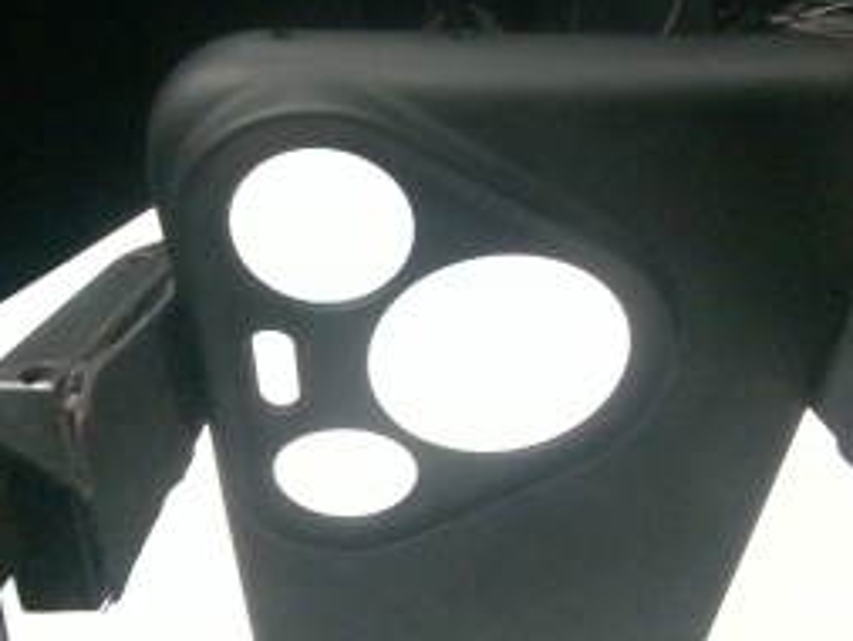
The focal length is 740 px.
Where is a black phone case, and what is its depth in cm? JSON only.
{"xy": [531, 339], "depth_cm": 7.8}
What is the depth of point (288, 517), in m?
0.089
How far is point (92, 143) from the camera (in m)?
1.051
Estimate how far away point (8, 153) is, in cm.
95.2
